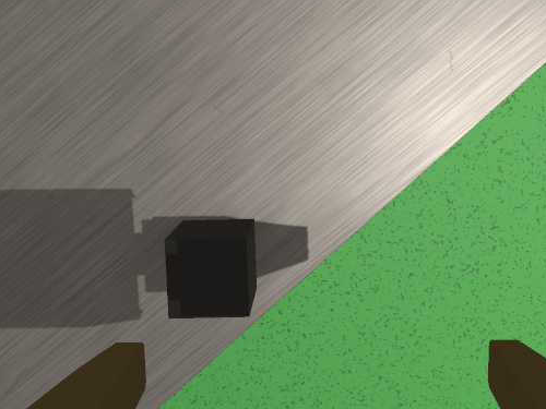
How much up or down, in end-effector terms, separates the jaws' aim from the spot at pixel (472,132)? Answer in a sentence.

Shift 5.3 cm up to line up.

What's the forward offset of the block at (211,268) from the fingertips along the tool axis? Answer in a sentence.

That'd be 9.0 cm.

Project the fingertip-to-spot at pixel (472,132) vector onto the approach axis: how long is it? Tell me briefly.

Looks like 12.9 cm.

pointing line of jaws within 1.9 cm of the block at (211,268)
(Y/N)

N

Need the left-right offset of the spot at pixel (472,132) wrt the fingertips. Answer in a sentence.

My estimate is 8.0 cm to the right.

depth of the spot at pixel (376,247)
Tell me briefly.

About 29.1 cm from the camera.

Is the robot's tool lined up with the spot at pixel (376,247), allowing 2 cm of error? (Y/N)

N

